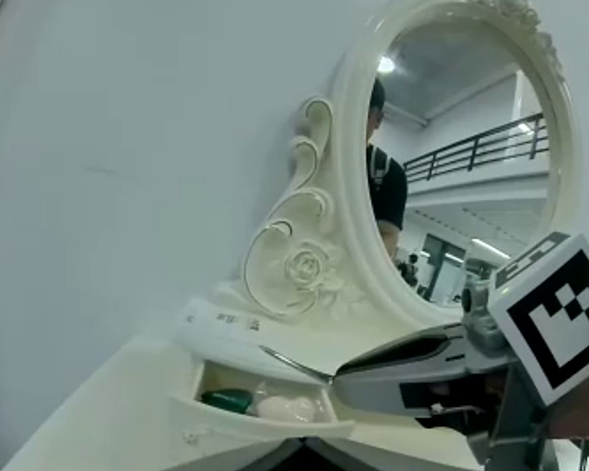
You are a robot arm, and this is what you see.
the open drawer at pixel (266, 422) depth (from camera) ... 0.182 m
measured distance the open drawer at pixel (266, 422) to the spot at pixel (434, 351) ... 0.146 m
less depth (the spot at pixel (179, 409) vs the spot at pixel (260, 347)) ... the spot at pixel (179, 409)
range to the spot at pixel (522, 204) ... 3.568 m
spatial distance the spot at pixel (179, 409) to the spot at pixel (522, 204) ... 5.032 m
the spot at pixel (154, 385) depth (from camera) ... 0.280 m
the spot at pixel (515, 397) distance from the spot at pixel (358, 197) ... 0.315 m
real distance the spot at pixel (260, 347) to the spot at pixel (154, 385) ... 0.153 m
